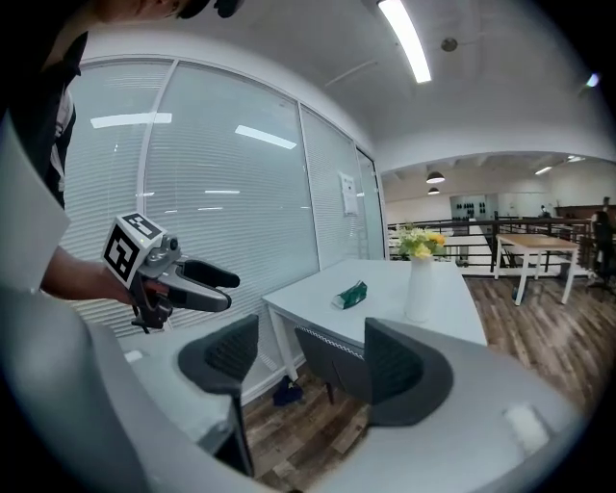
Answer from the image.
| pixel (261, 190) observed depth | 34.5 in |
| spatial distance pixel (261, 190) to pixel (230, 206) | 9.3 in |
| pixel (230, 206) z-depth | 29.2 in |
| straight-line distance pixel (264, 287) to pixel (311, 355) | 21.0 in |
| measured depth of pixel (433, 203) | 138.2 in |
